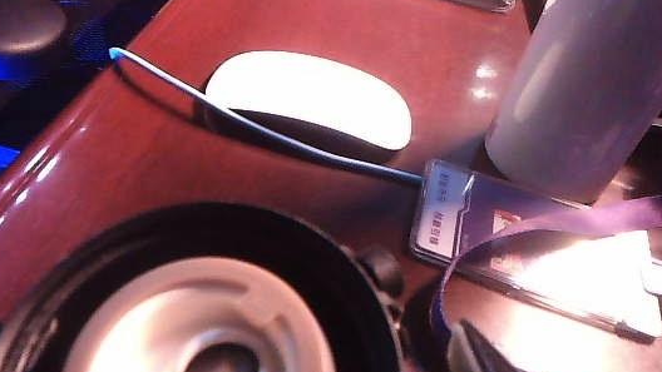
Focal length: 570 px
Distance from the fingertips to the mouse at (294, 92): 22.4 cm.
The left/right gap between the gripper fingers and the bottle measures 14.1 cm to the right.
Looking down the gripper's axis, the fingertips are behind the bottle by 16.2 cm.
